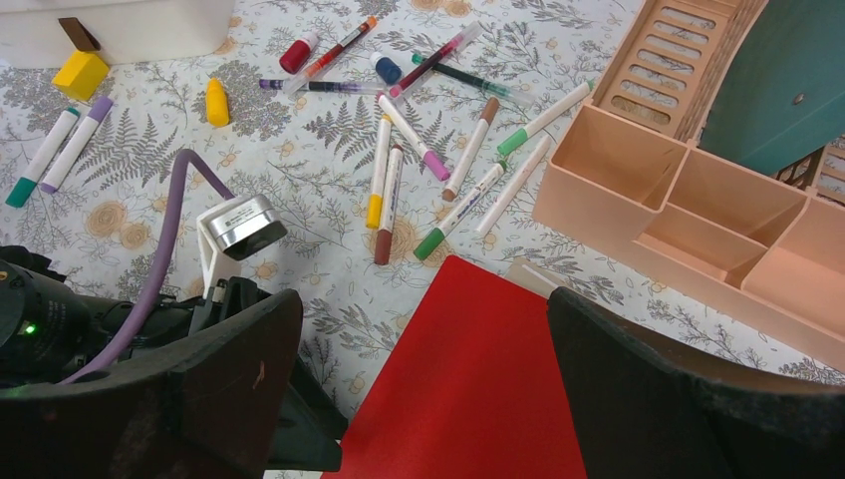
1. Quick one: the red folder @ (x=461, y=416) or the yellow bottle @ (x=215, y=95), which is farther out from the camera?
the yellow bottle
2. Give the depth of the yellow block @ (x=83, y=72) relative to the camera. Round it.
48 cm
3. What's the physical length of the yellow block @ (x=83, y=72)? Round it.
6 cm
